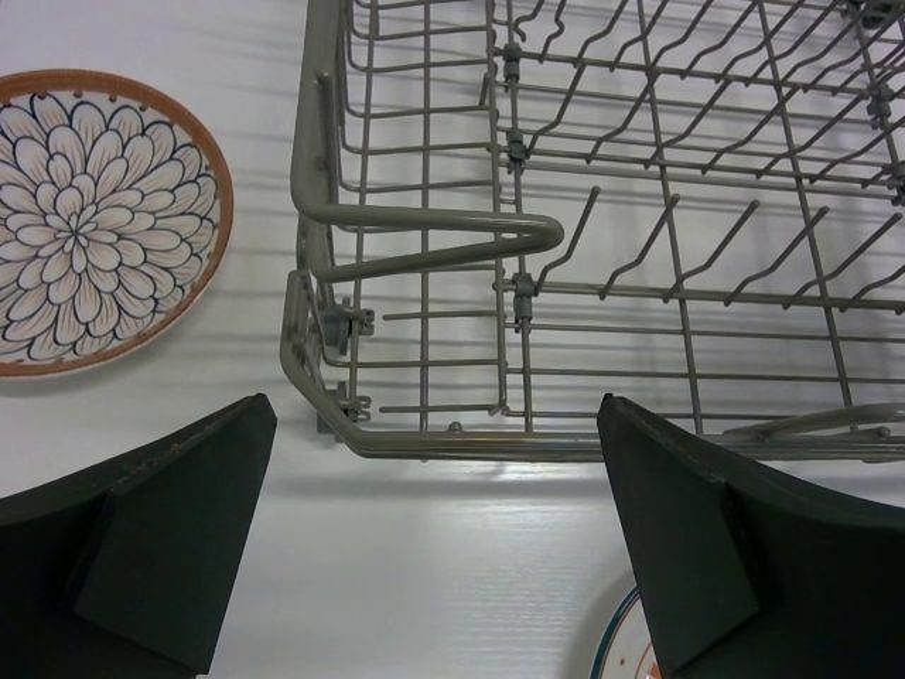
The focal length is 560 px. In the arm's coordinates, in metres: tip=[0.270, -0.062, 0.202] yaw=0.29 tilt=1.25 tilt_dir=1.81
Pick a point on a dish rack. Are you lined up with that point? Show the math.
Dish rack: pixel (563, 201)
Spot straight below the gripper: (414, 449)
Error right in the picture ≈ 0.116 m
Error up in the picture ≈ 0.206 m
Picture right, in the arm's axes = (cos(yaw), sin(yaw)) = (cos(0.29), sin(0.29)) = (0.958, 0.286)
Picture up, in the arm's axes = (-sin(yaw), cos(yaw)) = (-0.286, 0.958)
Move = error right · picture right + error up · picture up = 0.116 · (0.958, 0.286) + 0.206 · (-0.286, 0.958) = (0.052, 0.231) m
New position = tip + move = (0.270, -0.062) + (0.052, 0.231) = (0.322, 0.169) m
Distance to move = √(0.052² + 0.231²) = 0.237 m
Lined up (within 0.02 m)? 0.237 ≥ 0.02, so no
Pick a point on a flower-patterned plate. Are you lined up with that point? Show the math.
Flower-patterned plate: pixel (118, 190)
Spot straight below the gripper: (414, 449)
Error right in the picture ≈ -0.191 m
Error up in the picture ≈ 0.193 m
Picture right, in the arm's axes = (cos(yaw), sin(yaw)) = (cos(0.29), sin(0.29)) = (0.958, 0.286)
Picture up, in the arm's axes = (-sin(yaw), cos(yaw)) = (-0.286, 0.958)
Move = error right · picture right + error up · picture up = -0.191 · (0.958, 0.286) + 0.193 · (-0.286, 0.958) = (-0.238, 0.130) m
New position = tip + move = (0.270, -0.062) + (-0.238, 0.130) = (0.032, 0.068) m
Distance to move = √((-0.238)² + 0.130²) = 0.271 m
Lined up (within 0.02 m)? 0.271 ≥ 0.02, so no
